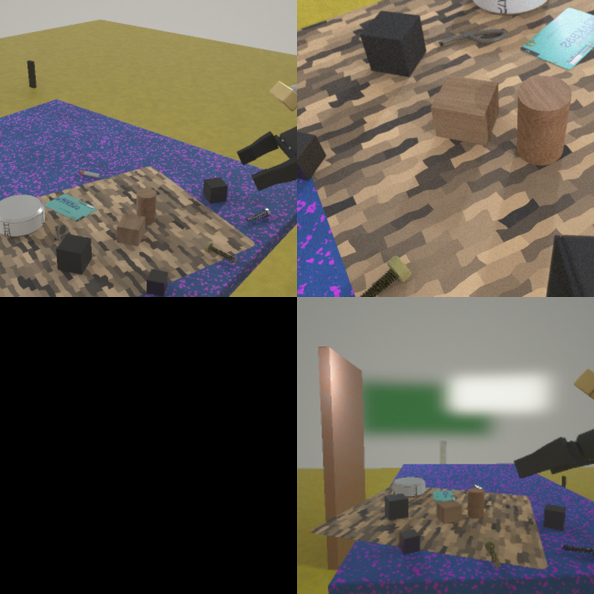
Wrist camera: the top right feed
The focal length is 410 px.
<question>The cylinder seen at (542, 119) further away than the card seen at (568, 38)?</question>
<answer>Nope</answer>
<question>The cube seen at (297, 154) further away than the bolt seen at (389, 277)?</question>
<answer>Yep</answer>
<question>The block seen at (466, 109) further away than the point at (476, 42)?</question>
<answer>Nope</answer>
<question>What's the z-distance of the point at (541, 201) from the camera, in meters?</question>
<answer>Roughly 0.266 m.</answer>
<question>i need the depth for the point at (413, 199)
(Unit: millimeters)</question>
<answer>The camera is 280 mm from the point at (413, 199).</answer>
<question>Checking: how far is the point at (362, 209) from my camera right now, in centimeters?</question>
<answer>I'd say 27.9 cm.</answer>
